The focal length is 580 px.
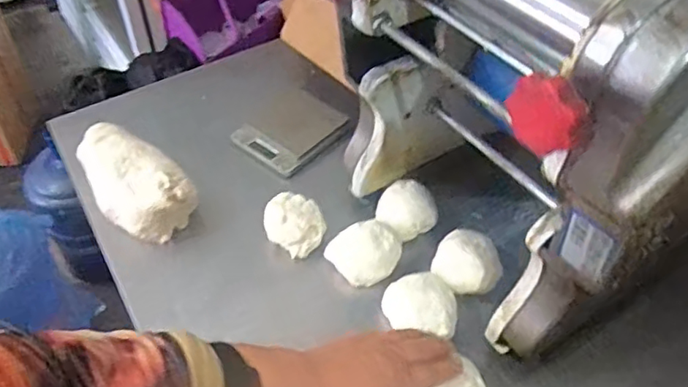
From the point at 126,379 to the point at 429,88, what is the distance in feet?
1.322

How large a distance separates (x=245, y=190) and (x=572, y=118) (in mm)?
472

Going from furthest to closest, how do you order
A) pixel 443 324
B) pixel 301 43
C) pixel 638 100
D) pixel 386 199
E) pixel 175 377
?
pixel 301 43
pixel 386 199
pixel 443 324
pixel 175 377
pixel 638 100

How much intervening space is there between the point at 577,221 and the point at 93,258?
4.451 ft

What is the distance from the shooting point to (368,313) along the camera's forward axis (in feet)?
1.981

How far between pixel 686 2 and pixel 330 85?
54.7cm

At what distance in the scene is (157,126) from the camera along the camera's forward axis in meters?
0.816

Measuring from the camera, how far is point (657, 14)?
302mm

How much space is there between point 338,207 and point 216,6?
0.585m

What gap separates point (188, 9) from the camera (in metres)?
1.063

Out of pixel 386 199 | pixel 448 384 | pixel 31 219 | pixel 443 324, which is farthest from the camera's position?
pixel 31 219

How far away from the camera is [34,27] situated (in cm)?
253.5

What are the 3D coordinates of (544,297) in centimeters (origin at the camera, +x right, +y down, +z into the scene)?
(16.3, 8.5, 48.9)

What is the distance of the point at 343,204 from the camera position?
68.1 centimetres

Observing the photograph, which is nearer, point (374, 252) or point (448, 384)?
point (448, 384)

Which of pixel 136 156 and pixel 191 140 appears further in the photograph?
pixel 191 140

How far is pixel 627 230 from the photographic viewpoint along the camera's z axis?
35.5 cm

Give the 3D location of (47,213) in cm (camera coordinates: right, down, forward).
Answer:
(-66.5, 4.4, 125.6)

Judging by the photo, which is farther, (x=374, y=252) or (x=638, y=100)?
(x=374, y=252)

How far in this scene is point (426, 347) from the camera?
19.55 inches

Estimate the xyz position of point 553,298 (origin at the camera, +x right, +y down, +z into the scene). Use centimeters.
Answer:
(16.8, 8.5, 48.5)

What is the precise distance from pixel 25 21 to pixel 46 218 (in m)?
1.667

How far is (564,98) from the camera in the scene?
308 mm
